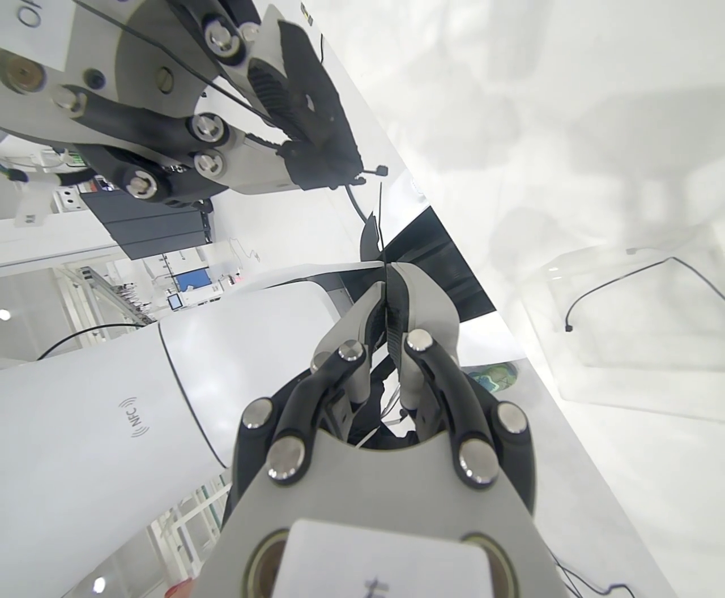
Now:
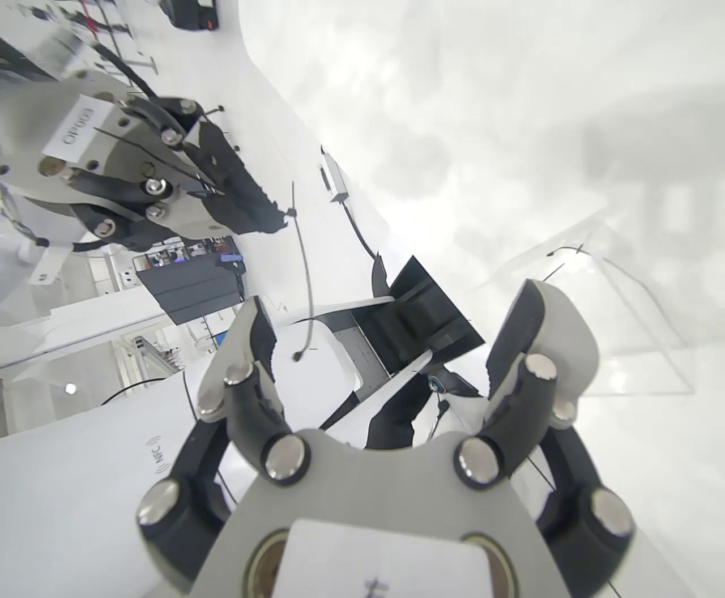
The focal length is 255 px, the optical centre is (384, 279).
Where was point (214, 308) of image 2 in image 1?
[176, 246]
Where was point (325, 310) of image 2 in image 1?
[320, 270]
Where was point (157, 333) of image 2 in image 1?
[107, 266]
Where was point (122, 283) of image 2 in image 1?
[62, 204]
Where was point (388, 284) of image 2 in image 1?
[380, 247]
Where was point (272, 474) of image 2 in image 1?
on the gripper
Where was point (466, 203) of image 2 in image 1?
[534, 178]
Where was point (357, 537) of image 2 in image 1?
on the gripper
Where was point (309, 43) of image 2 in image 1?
out of view
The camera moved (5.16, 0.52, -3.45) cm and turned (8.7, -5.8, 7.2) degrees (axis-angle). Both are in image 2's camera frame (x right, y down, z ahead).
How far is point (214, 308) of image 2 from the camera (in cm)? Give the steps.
In image 1: (176, 246)
Lens distortion: small
Without the rotation = (176, 246) rotated by (-8.7, 5.8, -7.2) degrees = (216, 309)
Disparity in x = 216 − 214 = 2 px, too small to triangulate
Depth ≈ 439.6 cm
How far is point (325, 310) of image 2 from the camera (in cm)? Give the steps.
In image 1: (320, 270)
Lens distortion: small
Without the rotation = (320, 270) rotated by (-8.7, 5.8, -7.2) degrees = (348, 315)
Disparity in x = 348 − 325 = 23 px
Pixels from centre = 348 − 384 = -36 px
Depth = (focal length × move right − pixels from centre × move ahead) ÷ disparity = (255 × 5.16 − (-36) × (-3.45)) ÷ 23 = (1315.8 − 124.2) ÷ 23 = 1191.6 ÷ 23 = 51.8 cm
